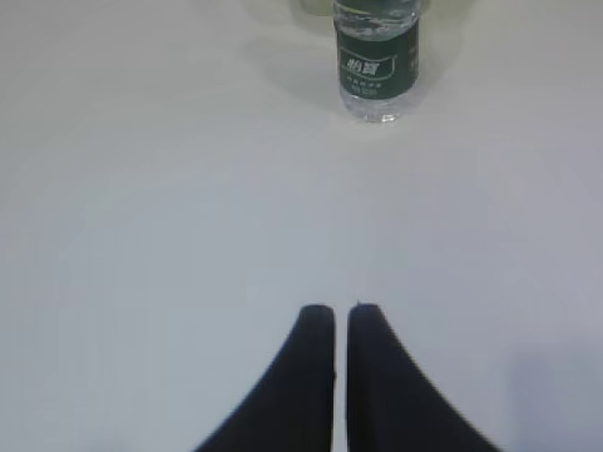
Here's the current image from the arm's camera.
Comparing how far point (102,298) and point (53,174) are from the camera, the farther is point (53,174).
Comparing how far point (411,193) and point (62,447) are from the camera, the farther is point (411,193).
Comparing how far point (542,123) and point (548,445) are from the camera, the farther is point (542,123).
